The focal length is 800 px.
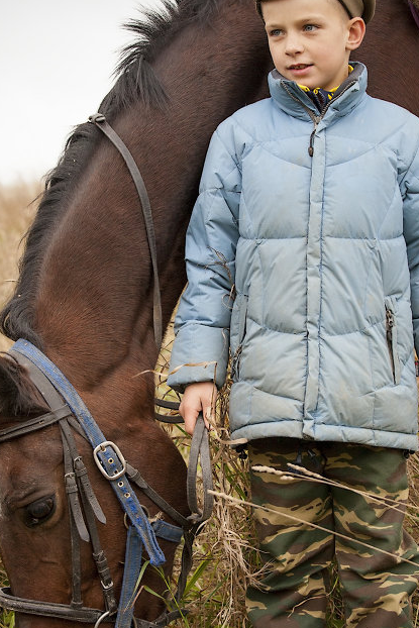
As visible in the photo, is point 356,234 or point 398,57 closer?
point 356,234

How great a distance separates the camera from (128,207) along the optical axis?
2649 millimetres

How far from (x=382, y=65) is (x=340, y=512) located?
153cm

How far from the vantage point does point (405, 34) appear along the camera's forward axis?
284cm

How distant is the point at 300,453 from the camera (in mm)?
2388

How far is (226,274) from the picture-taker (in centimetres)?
254

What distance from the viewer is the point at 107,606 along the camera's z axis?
8.18ft

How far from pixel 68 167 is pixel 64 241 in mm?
307

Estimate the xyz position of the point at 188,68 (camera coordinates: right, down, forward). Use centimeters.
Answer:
(-7, -86, 280)

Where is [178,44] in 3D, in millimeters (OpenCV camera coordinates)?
(-112, -959, 2851)

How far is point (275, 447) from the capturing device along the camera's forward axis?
2474 millimetres

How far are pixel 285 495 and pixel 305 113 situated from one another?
117cm

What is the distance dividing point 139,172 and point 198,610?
163 centimetres

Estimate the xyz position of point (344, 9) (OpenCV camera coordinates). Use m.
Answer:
(0.41, -0.93, 2.45)

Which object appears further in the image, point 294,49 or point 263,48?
point 263,48

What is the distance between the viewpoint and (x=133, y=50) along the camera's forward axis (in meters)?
2.84

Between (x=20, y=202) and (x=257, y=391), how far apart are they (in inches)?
294

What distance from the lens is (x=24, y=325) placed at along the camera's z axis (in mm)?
2479

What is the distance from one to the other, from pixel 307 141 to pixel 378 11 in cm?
80

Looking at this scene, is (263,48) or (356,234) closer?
(356,234)

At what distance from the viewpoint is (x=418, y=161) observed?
7.92 feet
